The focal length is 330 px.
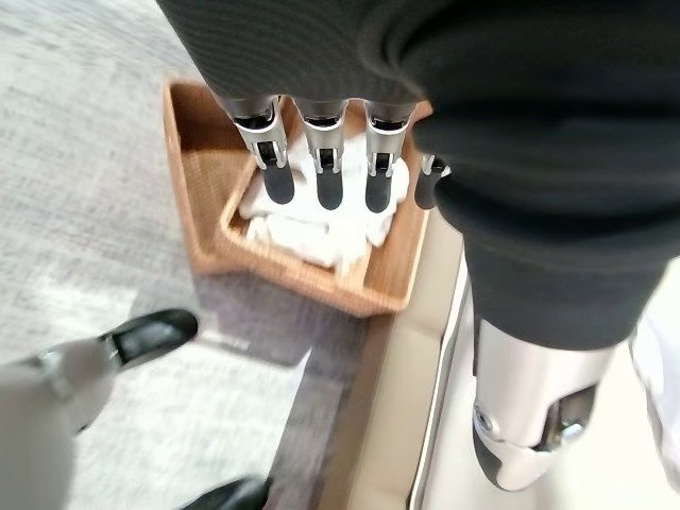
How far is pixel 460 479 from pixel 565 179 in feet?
1.61

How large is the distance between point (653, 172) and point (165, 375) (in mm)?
590

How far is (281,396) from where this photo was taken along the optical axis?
57.5cm

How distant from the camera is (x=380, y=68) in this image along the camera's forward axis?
68 mm

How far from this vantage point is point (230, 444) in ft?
1.75

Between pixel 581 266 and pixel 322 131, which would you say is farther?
pixel 322 131

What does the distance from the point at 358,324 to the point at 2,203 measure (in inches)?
22.77

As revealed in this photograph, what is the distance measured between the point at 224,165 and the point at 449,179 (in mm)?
580

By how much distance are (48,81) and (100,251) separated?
0.28 m

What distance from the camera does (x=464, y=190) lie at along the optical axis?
6.9 cm

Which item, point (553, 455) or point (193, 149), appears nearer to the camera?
point (553, 455)

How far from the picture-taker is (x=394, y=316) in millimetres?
510

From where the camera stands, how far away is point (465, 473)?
0.44m

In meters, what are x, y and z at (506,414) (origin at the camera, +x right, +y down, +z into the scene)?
(0.040, 0.036, 0.084)

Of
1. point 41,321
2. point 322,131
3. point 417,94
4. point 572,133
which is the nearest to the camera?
point 572,133

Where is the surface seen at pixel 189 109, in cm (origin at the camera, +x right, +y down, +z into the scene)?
(-24.6, -25.6, 52.1)

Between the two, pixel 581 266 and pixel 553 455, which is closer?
pixel 581 266

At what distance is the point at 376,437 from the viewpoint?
17.82 inches

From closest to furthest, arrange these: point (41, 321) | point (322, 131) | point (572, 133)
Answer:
1. point (572, 133)
2. point (322, 131)
3. point (41, 321)

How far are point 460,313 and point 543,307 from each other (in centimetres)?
48.7

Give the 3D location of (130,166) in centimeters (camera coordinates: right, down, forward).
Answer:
(-34.4, -17.1, 52.8)

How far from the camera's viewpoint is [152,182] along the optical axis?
1.761ft

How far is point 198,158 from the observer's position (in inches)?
22.17
